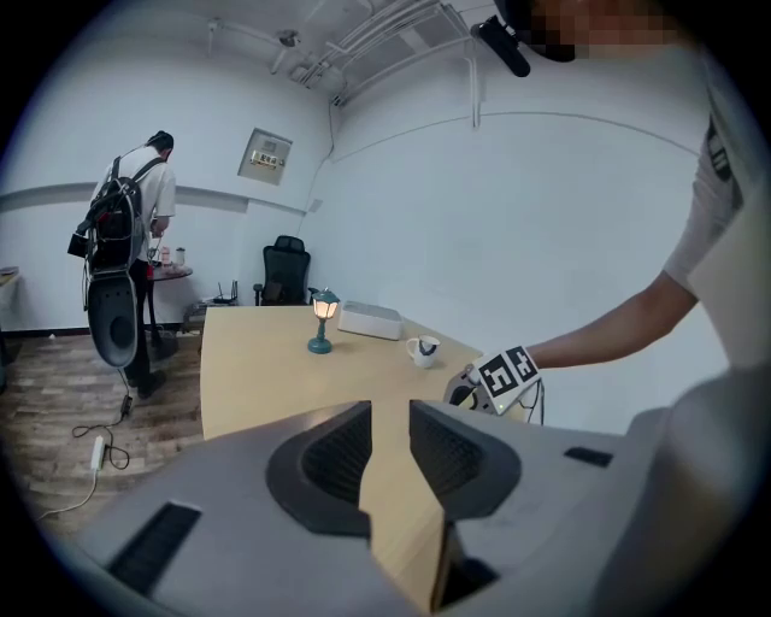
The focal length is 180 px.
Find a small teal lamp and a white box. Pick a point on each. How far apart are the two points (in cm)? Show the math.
Small teal lamp: pixel (325, 300), depth ≈ 48.2 cm
White box: pixel (370, 319), depth ≈ 71.0 cm
Gap in the image plane ≈ 12.3 cm
Depth gap = 71.0 - 48.2 = 22.8 cm
Total distance = sqrt(gap in the image plane^2 + depth gap^2) = sqrt(12.3^2 + 22.8^2) = 25.9 cm
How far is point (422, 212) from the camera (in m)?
1.050
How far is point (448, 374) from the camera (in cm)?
56.9
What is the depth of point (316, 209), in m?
1.930
